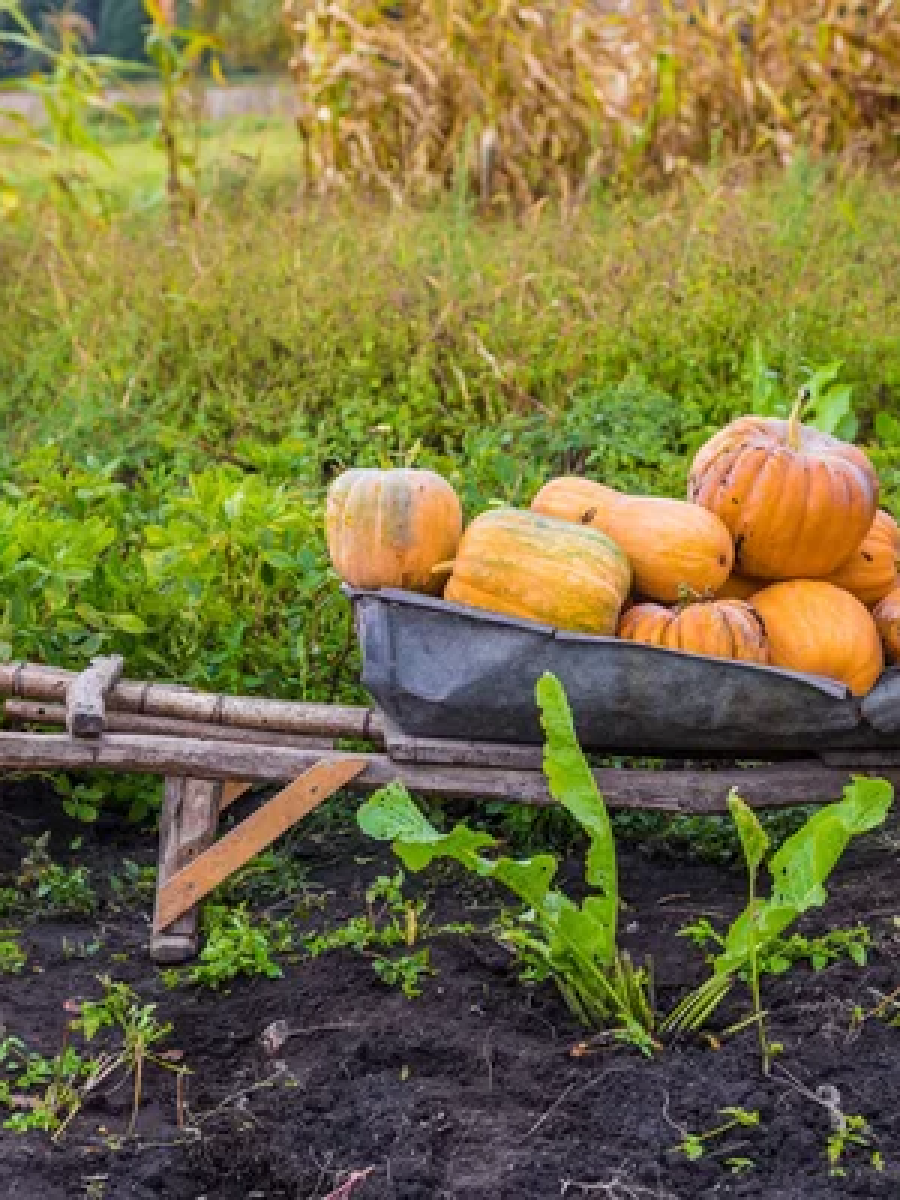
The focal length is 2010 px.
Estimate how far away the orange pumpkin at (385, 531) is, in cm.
328.5
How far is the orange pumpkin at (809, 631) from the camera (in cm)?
323.6
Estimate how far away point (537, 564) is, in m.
3.230
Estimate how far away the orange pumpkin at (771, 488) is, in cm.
329.3
